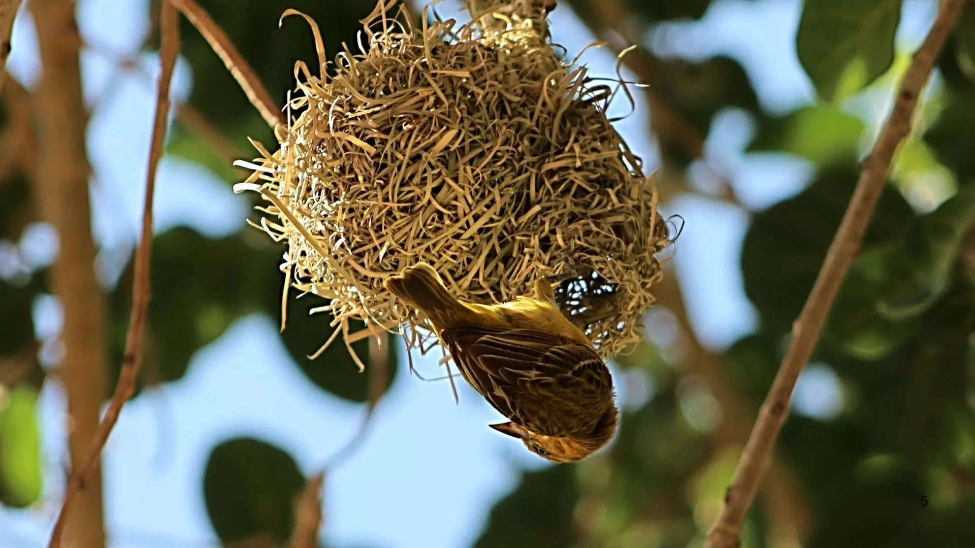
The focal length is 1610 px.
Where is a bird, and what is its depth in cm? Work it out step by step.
Pixel: (523, 364)
Edges: (405, 268), (610, 438)
Size in pixels = sqrt((610 - 405)^2 + (438 - 268)^2) = 266 px
Physical size ≈ 11.7 cm
Distance from the camera = focal length * physical size / size in pixels = 1610 * 11.7 / 266 = 70.8 cm
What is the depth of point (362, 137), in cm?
75.5
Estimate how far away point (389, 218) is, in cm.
74.6
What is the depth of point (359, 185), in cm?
75.0
